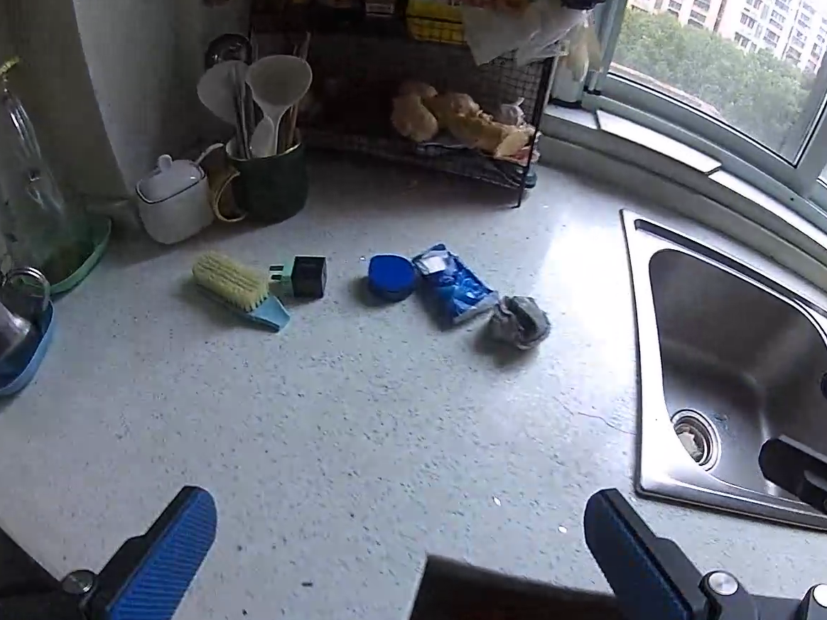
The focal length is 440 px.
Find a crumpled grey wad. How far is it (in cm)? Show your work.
Pixel: (520, 320)
Edges: (492, 312), (548, 333)
Size in pixels = sqrt((548 - 492)**2 + (333 - 312)**2) = 60 px
True size ~ 4.8 cm
Depth = focal length * true size / size in pixels = 440 * 4.8 / 60 = 35.2 cm
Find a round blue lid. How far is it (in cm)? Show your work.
Pixel: (391, 276)
Edges: (366, 279), (418, 279)
Size in pixels = 418 - 366 = 52 px
True size ~ 4.3 cm
Depth = focal length * true size / size in pixels = 440 * 4.3 / 52 = 36.4 cm
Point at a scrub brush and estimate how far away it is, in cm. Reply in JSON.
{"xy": [239, 288], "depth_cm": 33.6}
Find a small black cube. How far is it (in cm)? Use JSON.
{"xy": [307, 276], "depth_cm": 35.0}
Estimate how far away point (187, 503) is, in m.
0.10
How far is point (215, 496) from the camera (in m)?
0.26
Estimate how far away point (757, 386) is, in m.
0.54
